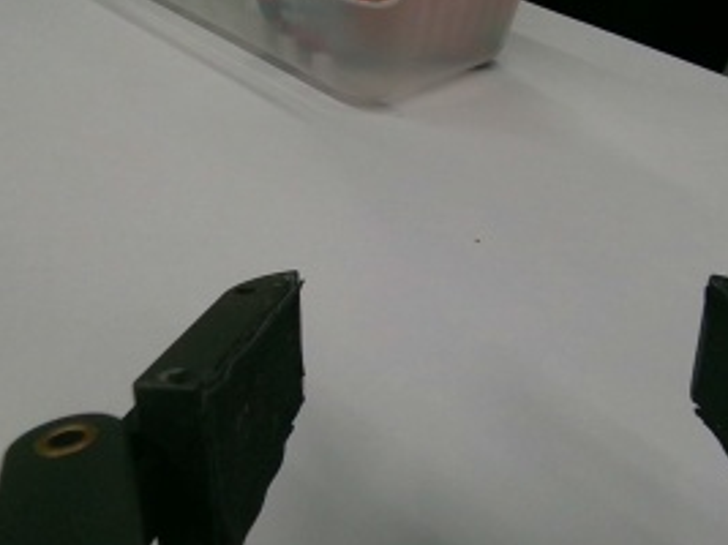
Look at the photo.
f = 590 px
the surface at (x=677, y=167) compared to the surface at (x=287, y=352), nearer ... the surface at (x=287, y=352)
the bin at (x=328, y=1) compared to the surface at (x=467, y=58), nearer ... the bin at (x=328, y=1)
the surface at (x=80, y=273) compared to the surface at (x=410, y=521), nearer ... the surface at (x=410, y=521)
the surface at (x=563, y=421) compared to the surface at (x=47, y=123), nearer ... the surface at (x=563, y=421)
